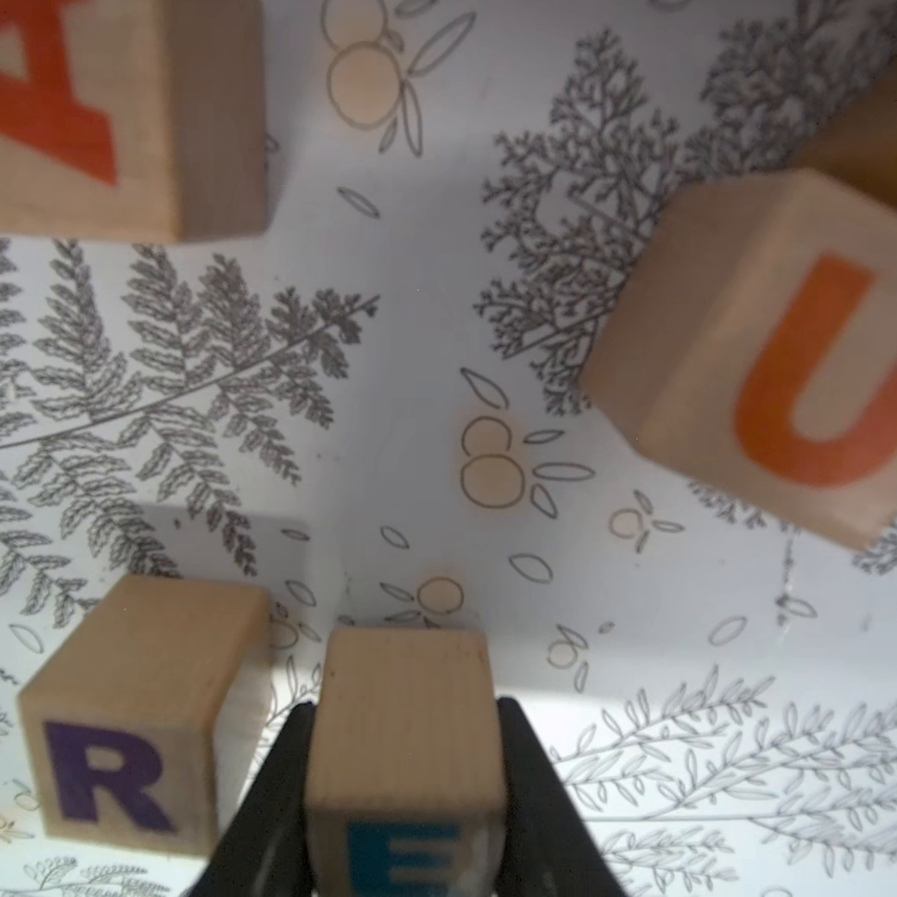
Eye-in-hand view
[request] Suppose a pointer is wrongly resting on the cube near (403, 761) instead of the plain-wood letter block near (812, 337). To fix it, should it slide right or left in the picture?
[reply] right
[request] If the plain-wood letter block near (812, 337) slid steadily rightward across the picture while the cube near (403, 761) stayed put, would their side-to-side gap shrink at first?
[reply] no
